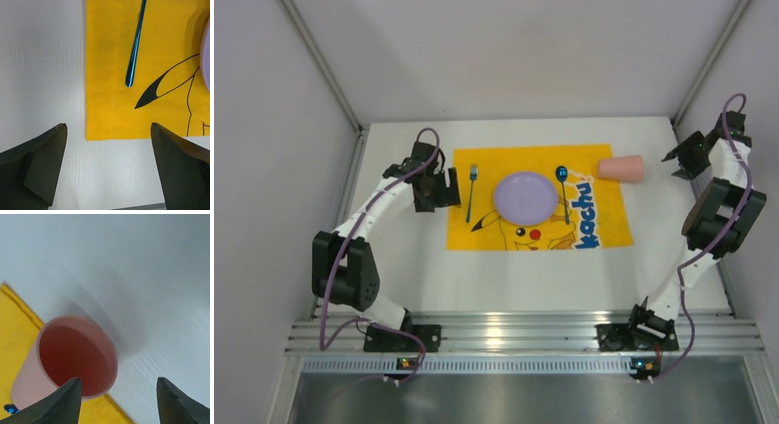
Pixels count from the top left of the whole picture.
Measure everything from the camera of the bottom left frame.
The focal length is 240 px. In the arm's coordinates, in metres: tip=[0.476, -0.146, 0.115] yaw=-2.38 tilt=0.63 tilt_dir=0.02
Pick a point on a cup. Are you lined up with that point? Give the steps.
Cup: pixel (76, 355)
Going straight down, the gripper lands at: (165, 332)
Gap right in the picture ≈ -0.085 m
Gap up in the picture ≈ -0.035 m
Picture right, in the arm's axes = (cos(yaw), sin(yaw)) = (cos(-2.38), sin(-2.38)) = (-0.724, -0.690)
Picture up, in the arm's axes = (-sin(yaw), cos(yaw)) = (0.690, -0.724)
Move = gap right × picture right + gap up × picture up = -0.085 × (-0.724, -0.690) + (-0.035) × (0.690, -0.724) = (0.037, 0.084) m
New position = tip + move = (0.476, -0.146) + (0.037, 0.084) = (0.513, -0.062) m
Distance to move = √(0.037² + 0.084²) = 0.092 m
Lined up (within 0.02 m)? 0.092 ≥ 0.02, so no
